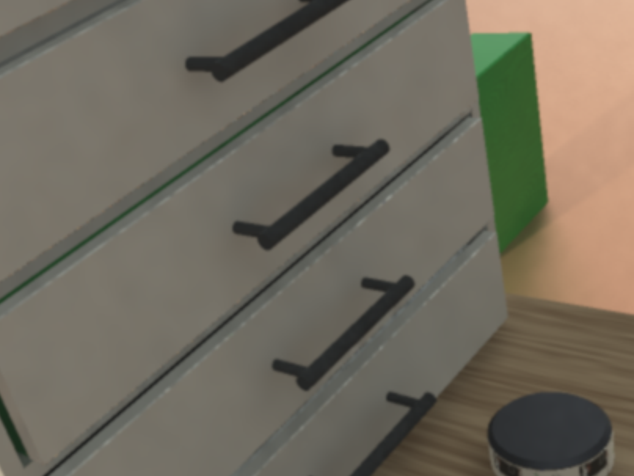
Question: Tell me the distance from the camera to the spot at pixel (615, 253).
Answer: 2.16 m

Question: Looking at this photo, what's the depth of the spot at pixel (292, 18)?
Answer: 0.56 m

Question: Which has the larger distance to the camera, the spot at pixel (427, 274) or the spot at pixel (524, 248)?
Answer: the spot at pixel (524, 248)

